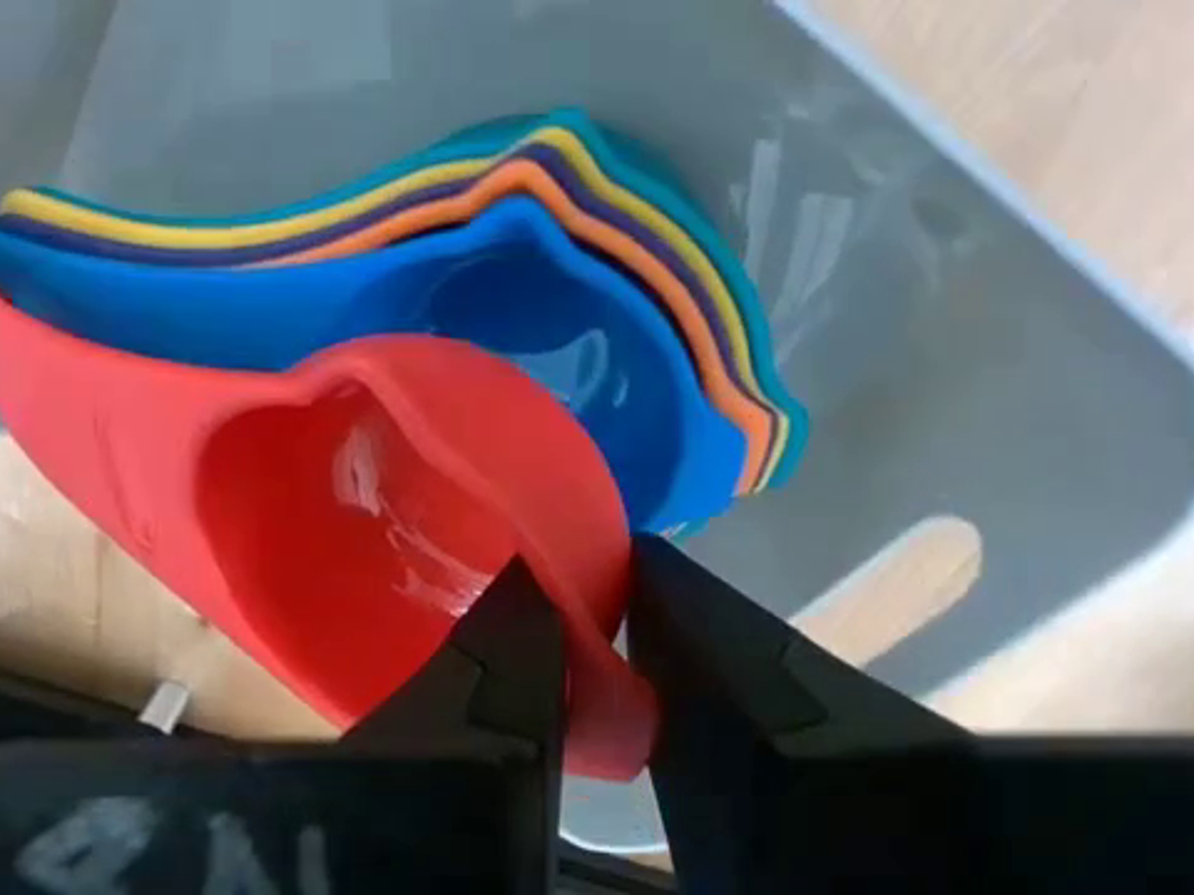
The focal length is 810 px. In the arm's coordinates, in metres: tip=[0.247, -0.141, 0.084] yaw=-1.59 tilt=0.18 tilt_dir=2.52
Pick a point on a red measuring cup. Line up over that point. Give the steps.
Red measuring cup: at (337, 538)
Where the gripper would land: (591, 585)
Error right in the picture ≈ -0.039 m
Error up in the picture ≈ -0.004 m
Picture right, in the arm's axes = (cos(yaw), sin(yaw)) = (cos(-1.59), sin(-1.59)) = (-0.019, -1.000)
Picture up, in the arm's axes = (-sin(yaw), cos(yaw)) = (1.000, -0.019)
Move = error right × picture right + error up × picture up = -0.039 × (-0.019, -1.000) + (-0.004) × (1.000, -0.019) = (-0.003, 0.039) m
Goal = tip + move = (0.247, -0.141) + (-0.003, 0.039) = (0.244, -0.102) m
Distance to move = √((-0.003)² + 0.039²) = 0.039 m
Lined up already (within 0.02 m)? 0.039 ≥ 0.02, so no
